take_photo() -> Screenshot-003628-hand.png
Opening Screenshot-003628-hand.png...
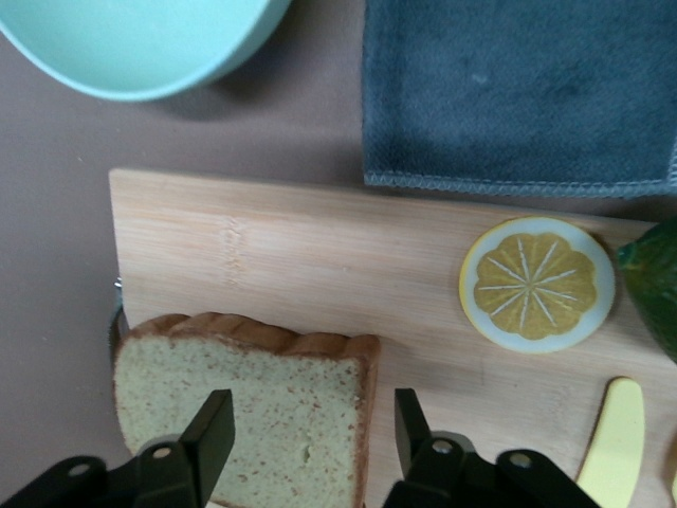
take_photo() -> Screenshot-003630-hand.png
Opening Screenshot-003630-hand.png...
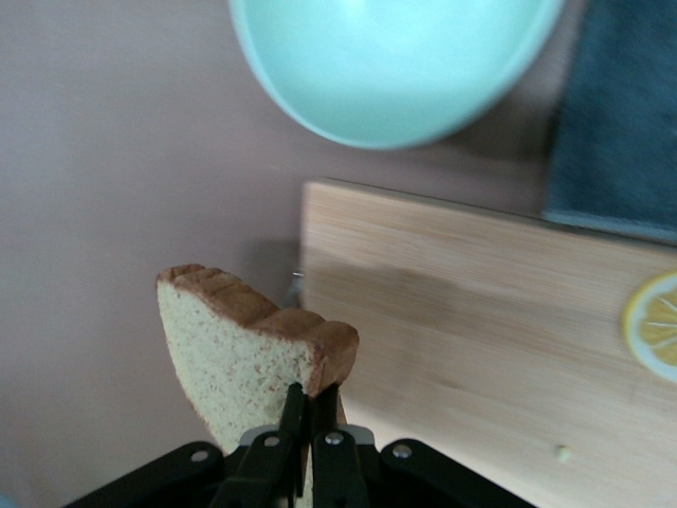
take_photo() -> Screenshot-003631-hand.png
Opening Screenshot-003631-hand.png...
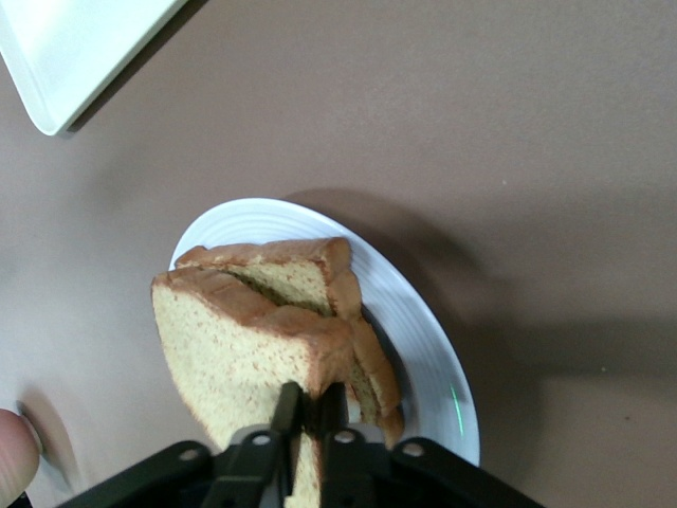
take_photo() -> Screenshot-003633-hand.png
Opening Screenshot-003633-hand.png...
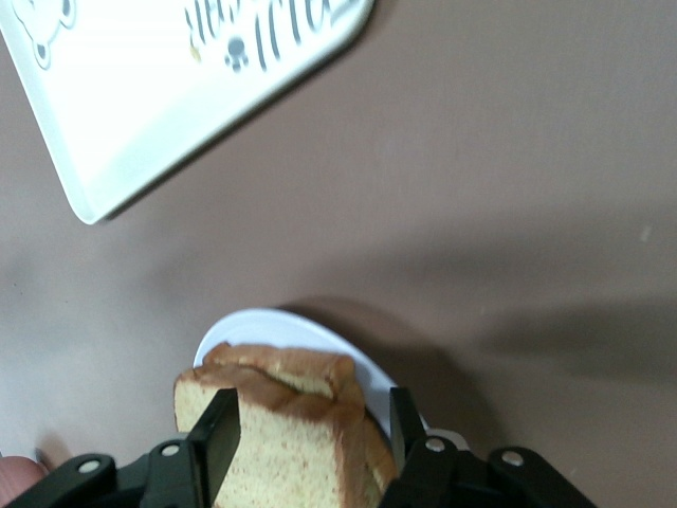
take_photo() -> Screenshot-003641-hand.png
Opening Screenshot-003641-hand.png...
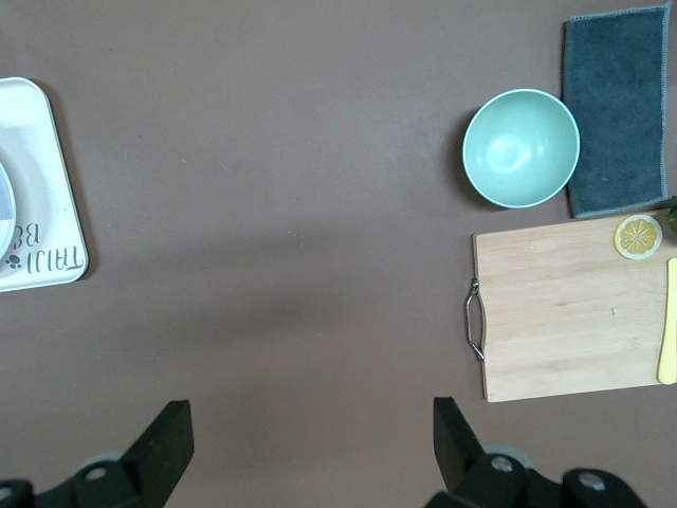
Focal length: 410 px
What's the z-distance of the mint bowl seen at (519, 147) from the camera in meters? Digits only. 0.506
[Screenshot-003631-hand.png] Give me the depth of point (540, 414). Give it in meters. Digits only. 0.188
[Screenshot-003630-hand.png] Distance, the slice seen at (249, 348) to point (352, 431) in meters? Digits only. 0.060
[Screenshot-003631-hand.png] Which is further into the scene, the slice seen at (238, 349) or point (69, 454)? point (69, 454)
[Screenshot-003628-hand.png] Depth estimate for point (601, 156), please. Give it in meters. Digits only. 0.156
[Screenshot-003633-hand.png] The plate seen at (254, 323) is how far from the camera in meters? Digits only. 0.255
